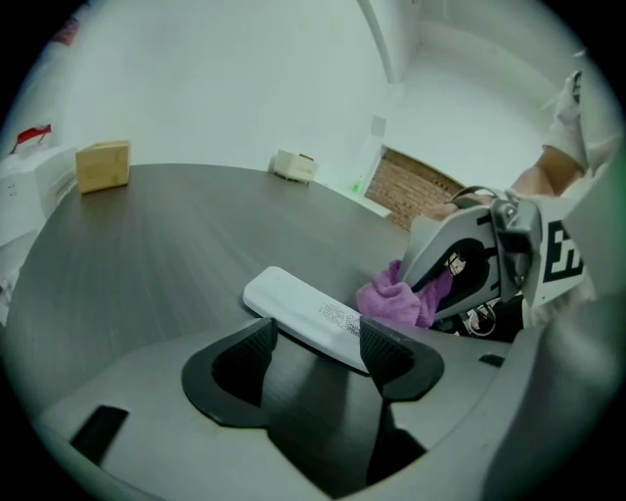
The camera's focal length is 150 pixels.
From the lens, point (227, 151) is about 50.0 centimetres away.
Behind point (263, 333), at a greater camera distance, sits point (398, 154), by 138.4 centimetres.
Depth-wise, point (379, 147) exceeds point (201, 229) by 129.3 centimetres.
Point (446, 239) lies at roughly 9.6 centimetres from the camera.
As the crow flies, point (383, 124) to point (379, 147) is 26.8 centimetres.
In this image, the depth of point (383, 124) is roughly 124.5 centimetres.
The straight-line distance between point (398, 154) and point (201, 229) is 206.1 centimetres.
